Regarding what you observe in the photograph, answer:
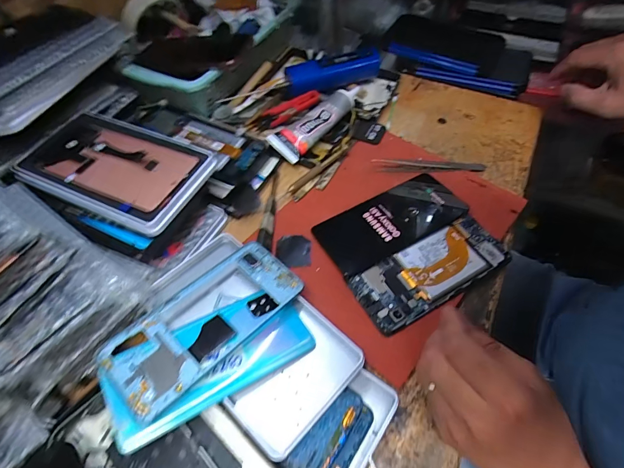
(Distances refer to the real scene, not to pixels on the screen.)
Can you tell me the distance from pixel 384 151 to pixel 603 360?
0.976 feet

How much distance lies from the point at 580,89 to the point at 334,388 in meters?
0.411

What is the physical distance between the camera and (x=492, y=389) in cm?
23.4

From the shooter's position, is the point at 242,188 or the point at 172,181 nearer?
the point at 172,181

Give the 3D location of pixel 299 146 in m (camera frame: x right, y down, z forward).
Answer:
(-0.015, -0.102, 0.430)

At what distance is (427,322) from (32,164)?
0.410 m

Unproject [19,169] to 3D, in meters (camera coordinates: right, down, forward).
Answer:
(-0.285, -0.062, 0.357)

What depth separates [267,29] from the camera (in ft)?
1.557

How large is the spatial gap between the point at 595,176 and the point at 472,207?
0.318 m

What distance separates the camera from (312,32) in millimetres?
749

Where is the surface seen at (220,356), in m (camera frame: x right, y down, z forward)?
(-0.072, 0.097, 0.290)

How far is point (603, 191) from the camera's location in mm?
573

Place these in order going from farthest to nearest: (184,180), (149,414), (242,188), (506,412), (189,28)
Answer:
(189,28) > (242,188) > (184,180) > (149,414) > (506,412)

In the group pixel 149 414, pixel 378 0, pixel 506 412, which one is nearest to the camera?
pixel 506 412

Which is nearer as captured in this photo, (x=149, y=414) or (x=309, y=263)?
(x=149, y=414)

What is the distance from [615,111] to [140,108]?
54.8cm

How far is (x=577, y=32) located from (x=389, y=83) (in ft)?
1.058

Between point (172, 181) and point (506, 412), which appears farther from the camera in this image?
point (172, 181)

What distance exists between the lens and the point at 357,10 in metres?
0.739

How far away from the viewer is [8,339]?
9.27 inches

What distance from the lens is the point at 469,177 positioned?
16.43 inches

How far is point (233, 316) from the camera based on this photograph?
12.36 inches

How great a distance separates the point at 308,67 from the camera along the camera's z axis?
1.539 ft
